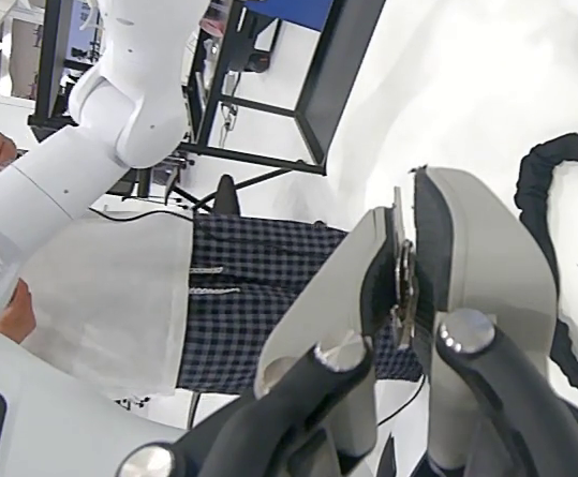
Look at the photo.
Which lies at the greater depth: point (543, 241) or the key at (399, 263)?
point (543, 241)

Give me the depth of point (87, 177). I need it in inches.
26

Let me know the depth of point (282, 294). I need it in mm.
939

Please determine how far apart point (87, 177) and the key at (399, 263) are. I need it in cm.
61

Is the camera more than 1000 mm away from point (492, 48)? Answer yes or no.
No

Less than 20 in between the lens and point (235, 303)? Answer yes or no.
No

